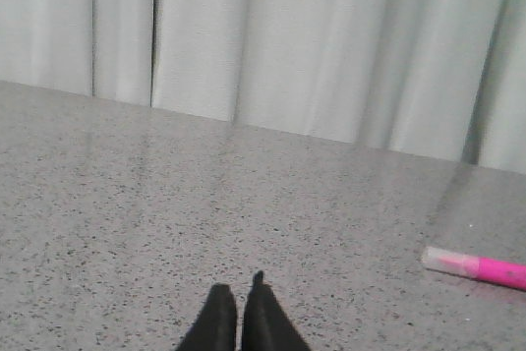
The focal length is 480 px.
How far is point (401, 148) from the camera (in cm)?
61.1
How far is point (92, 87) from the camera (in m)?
0.609
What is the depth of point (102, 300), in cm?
25.2
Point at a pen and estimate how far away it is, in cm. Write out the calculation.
Pixel: (520, 276)
Edge pixels: (487, 282), (492, 258)
Size in pixels = √((492 − 487)² + (282 − 258)²) = 25 px
Actual size ≈ 1.6 cm
Distance = focal length × actual size ÷ size in pixels = 480 × 1.6 ÷ 25 = 30.7 cm
